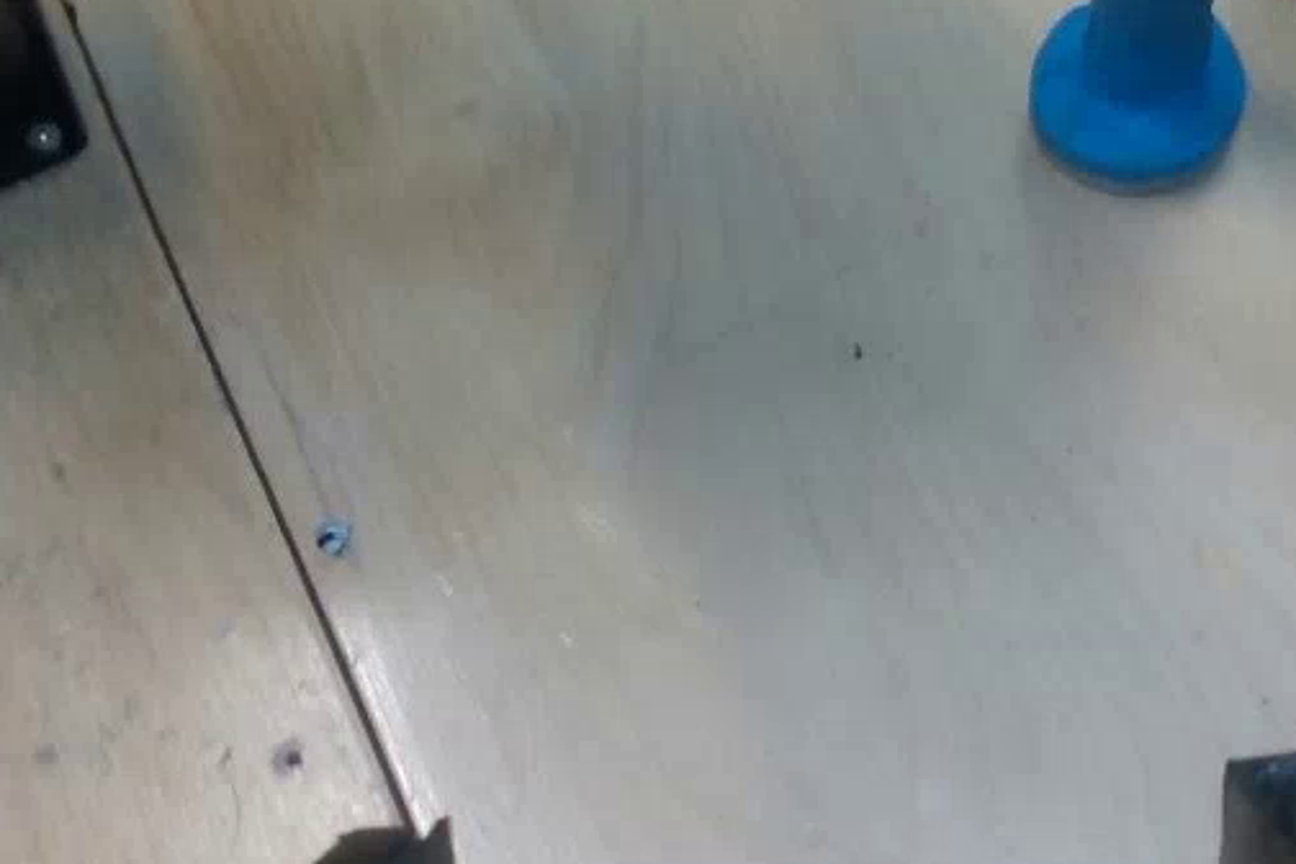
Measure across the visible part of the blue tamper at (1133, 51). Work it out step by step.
Actual span ≈ 4.6 cm
Opposite edges: (1037, 51), (1235, 51)
Apparent span = 1235 − 1037 = 198 px
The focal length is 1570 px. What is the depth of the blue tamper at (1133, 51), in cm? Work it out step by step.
Depth = focal length × actual span ÷ apparent span = 1570 × 4.6 ÷ 198 = 36.5 cm
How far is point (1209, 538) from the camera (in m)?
0.346
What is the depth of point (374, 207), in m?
0.395
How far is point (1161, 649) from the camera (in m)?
0.338
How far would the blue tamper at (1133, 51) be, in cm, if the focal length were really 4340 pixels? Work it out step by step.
Depth = focal length × actual span ÷ apparent span = 4340 × 4.6 ÷ 198 = 100.8 cm
